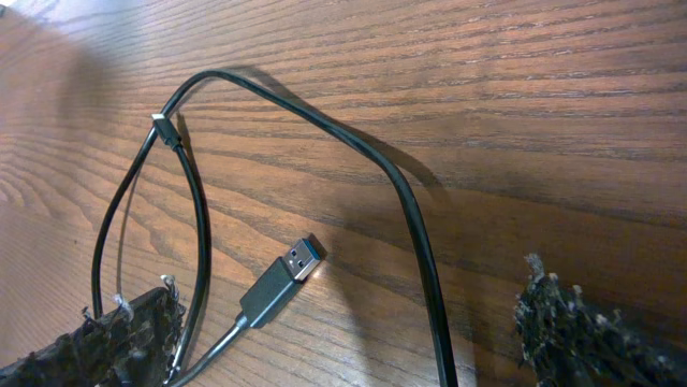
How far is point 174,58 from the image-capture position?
9.62 inches

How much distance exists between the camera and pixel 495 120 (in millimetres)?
115

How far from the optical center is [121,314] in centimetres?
7.3

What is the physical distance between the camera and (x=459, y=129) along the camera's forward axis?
4.75 inches

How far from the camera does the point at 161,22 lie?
0.271 m

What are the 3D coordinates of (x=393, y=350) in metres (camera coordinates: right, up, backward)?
(0.018, -0.053, -0.115)

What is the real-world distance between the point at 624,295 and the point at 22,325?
38.8 centimetres

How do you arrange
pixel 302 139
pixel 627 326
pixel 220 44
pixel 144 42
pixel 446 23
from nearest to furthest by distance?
1. pixel 627 326
2. pixel 446 23
3. pixel 302 139
4. pixel 220 44
5. pixel 144 42

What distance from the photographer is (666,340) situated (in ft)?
0.267

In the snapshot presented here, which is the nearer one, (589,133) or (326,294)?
(589,133)

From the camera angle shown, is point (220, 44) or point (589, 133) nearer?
point (589, 133)

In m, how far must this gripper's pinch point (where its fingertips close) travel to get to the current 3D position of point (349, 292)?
0.034

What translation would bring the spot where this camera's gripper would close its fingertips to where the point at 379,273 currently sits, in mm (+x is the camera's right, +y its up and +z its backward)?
(14, 6, -29)

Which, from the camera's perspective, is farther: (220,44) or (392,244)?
(220,44)

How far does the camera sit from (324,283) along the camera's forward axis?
135 mm

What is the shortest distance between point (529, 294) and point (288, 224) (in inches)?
3.75

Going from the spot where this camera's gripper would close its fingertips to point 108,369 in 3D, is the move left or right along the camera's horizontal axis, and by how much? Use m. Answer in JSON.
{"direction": "left", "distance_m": 0.045}

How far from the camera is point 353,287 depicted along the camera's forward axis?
128 mm

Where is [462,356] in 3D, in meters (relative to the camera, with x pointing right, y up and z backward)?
(0.037, -0.049, -0.104)

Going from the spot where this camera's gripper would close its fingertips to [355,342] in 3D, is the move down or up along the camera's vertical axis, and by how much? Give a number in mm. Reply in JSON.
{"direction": "down", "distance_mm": 18}

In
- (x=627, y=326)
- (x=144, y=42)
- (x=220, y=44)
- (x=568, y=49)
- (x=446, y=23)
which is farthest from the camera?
(x=144, y=42)

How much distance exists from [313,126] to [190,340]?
0.391 feet

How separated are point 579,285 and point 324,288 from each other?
0.083 meters

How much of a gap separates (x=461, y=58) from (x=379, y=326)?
100mm

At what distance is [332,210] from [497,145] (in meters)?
0.065

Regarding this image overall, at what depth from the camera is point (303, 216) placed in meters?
0.149

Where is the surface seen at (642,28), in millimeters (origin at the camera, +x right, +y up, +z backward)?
(86, 47, -99)
